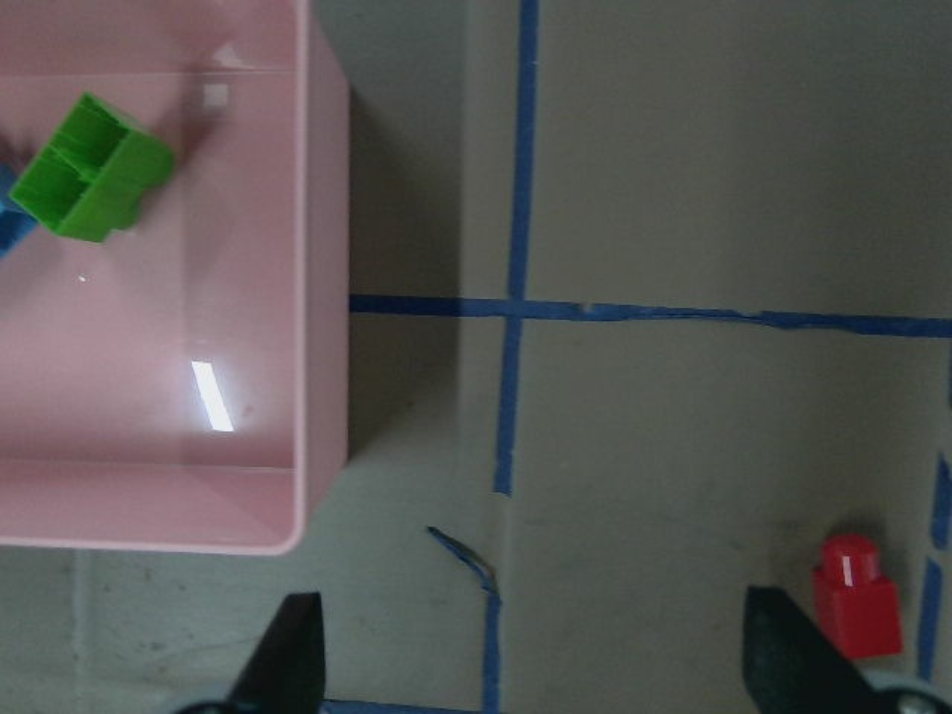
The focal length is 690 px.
### The green block near (84, 185) sideways from the fingers: how far (m)?
left: 0.215

### The blue block near (18, 222) sideways from the fingers: how far (m)?
left: 0.268

### The red block near (857, 601) sideways from the fingers: how far (m)?
right: 0.180

### How much do I need to move up or down, in my own frame, to center the gripper on the green block near (84, 185) (m)?
up: 0.124

### How far forward until the jaws are level with the red block near (857, 601) (m)? Number only.
0.182

